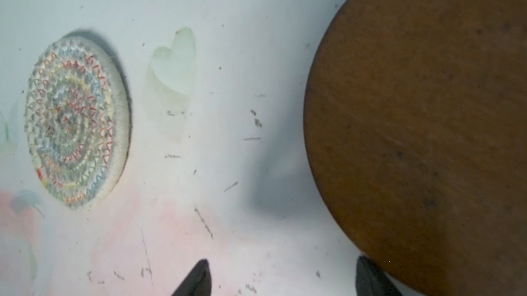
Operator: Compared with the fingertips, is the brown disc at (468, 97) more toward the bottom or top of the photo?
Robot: top
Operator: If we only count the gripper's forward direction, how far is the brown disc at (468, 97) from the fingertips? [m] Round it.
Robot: 0.01 meters
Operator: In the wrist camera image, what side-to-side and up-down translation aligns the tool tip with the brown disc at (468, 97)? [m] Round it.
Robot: right by 0.06 meters, then up by 0.06 meters
